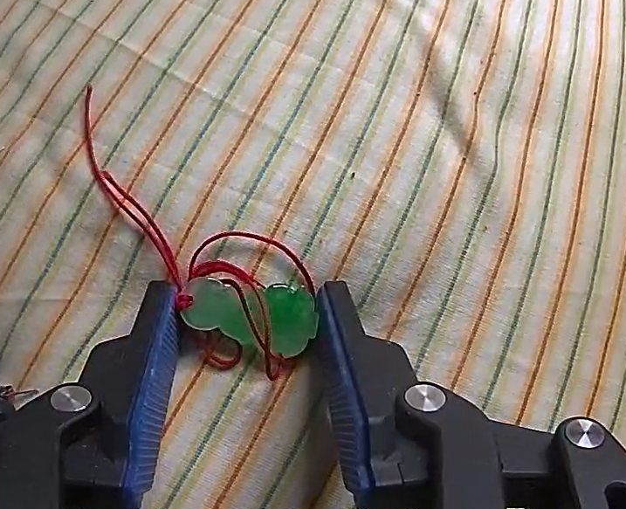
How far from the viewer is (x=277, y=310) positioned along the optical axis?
0.120 metres

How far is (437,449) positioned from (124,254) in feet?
0.285

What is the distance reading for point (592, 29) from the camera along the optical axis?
0.156 meters

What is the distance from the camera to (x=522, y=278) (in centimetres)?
13.0

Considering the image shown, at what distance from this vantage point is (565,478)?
68 millimetres

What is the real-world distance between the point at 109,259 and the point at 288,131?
0.185ft

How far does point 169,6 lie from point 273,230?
7.8 centimetres

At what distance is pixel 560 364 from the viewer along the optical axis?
0.125m

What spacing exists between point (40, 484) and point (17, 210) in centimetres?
8.8

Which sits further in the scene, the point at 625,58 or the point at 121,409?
the point at 625,58

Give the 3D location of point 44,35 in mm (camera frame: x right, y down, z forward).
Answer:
(-82, -66, 141)

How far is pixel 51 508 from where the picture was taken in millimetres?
58

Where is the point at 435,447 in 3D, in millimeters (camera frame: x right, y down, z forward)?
(19, 29, 76)

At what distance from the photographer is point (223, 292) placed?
12.0 centimetres

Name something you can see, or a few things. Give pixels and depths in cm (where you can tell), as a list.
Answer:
- red cord [119,189]
- green jade pendant [249,317]: 11.9 cm

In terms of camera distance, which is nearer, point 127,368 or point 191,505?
point 127,368

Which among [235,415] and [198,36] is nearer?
[235,415]

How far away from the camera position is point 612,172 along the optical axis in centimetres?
14.0
